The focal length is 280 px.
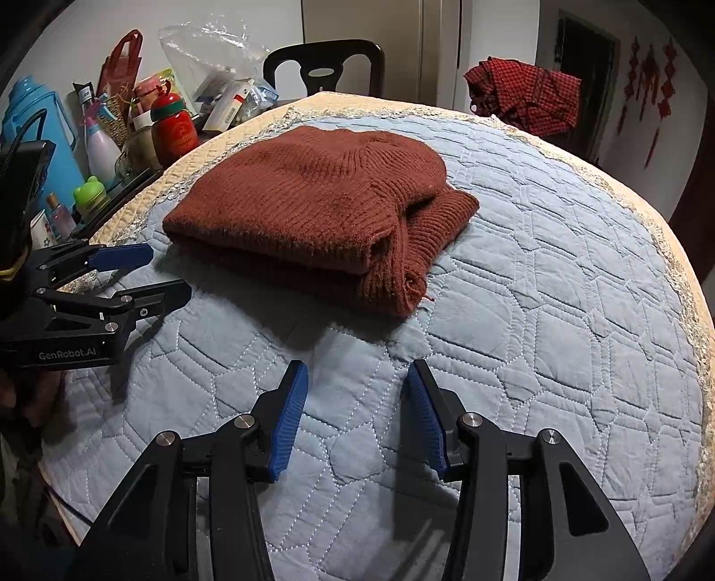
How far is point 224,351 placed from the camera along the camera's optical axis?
0.420 feet

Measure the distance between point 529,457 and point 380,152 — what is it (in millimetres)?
197

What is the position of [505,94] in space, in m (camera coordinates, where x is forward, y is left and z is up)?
(0.683, -0.552, 0.757)

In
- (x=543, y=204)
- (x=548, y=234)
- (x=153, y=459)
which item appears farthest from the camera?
(x=543, y=204)

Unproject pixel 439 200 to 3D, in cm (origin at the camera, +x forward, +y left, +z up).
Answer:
(16.7, -5.5, 6.5)

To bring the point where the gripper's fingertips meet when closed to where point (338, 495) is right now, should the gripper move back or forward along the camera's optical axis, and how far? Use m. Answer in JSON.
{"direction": "back", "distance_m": 0.042}

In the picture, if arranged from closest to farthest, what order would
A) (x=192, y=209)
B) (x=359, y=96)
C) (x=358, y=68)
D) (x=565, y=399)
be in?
(x=565, y=399) → (x=192, y=209) → (x=359, y=96) → (x=358, y=68)

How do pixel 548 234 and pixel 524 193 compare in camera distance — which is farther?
pixel 524 193

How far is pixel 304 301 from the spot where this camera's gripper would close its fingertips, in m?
0.049

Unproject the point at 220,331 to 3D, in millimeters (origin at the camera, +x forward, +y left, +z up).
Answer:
(135, 73, -17)

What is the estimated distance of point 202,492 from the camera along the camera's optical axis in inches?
3.26

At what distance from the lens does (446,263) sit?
0.535ft

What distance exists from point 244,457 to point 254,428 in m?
0.011

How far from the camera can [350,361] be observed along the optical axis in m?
0.125

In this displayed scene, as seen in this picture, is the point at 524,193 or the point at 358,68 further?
the point at 358,68

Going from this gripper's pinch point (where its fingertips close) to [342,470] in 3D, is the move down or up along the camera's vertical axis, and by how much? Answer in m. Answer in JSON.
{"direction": "down", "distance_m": 0.031}

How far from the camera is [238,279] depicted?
15.8 centimetres

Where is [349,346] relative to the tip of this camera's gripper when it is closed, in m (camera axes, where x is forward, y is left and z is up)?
(0.001, 0.004, 0.014)

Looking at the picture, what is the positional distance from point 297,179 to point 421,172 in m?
0.082

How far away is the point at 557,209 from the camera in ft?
0.694

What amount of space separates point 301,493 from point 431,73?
1.189m

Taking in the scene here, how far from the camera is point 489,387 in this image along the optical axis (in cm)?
11.4

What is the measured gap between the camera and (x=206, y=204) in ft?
0.496

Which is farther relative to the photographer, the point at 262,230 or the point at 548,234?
the point at 548,234

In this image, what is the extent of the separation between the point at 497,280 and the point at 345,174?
0.115 m

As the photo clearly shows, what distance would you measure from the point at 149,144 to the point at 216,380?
20.10 inches

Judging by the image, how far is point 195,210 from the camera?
0.497 ft
